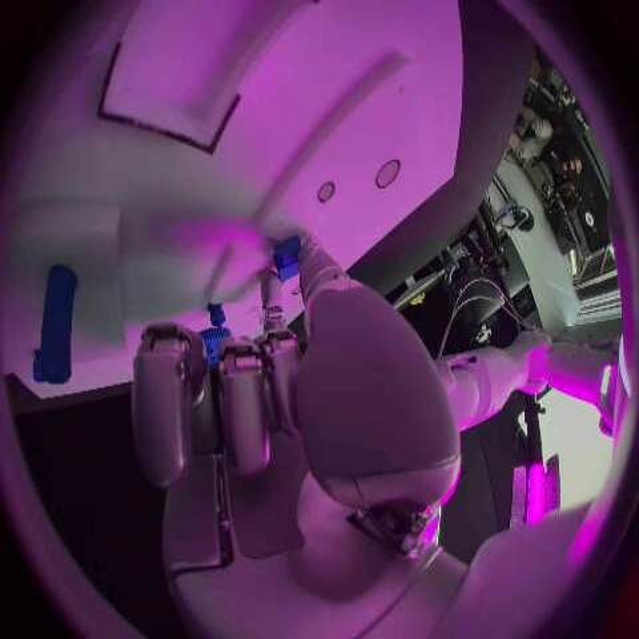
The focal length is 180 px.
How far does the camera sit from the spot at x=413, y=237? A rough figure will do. About 26 centimetres.
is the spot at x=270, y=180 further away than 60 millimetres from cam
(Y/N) Y.
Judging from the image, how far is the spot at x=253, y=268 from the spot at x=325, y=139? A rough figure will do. About 9 centimetres.
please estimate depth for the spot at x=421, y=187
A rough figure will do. About 14 centimetres.
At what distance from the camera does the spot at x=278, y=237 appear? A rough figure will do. About 12 centimetres.
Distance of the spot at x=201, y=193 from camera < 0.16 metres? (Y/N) Y.
